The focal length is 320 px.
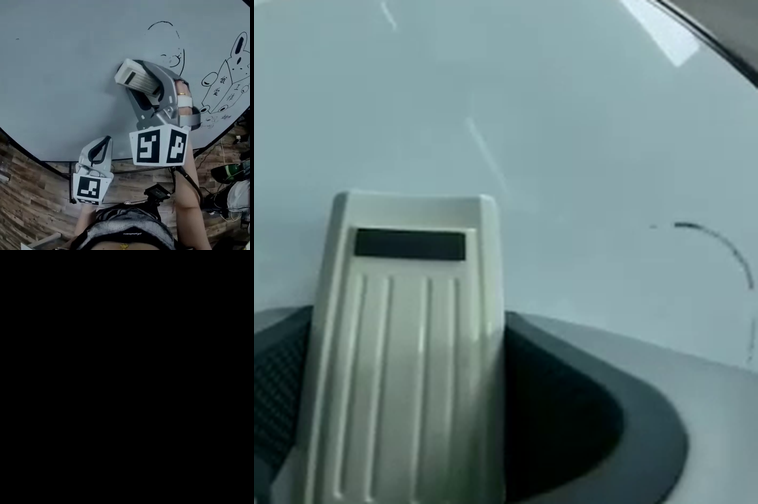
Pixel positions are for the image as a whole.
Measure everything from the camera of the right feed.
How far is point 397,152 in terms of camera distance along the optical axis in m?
0.14

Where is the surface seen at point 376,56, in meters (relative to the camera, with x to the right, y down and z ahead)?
(-0.072, -0.113, 0.154)

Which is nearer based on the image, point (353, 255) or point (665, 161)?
point (353, 255)

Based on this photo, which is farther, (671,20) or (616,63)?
(671,20)

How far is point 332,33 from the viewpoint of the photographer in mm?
155

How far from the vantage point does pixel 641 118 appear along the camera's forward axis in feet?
0.56

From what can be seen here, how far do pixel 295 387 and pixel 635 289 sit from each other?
0.12 meters

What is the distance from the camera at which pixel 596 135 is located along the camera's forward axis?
0.522 ft

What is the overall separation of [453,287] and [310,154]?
0.321 feet

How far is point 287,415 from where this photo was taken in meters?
0.07

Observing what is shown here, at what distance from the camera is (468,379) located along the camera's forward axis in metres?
0.09

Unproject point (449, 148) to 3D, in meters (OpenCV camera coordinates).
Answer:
(-0.025, -0.047, 0.141)

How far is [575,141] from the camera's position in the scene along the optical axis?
0.509 ft

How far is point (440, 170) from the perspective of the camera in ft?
0.45

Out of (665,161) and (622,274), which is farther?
(665,161)

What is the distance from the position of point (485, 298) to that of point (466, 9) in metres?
0.20

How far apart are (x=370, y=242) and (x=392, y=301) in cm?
1.9

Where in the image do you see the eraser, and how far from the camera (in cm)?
[402,383], 8.1 cm
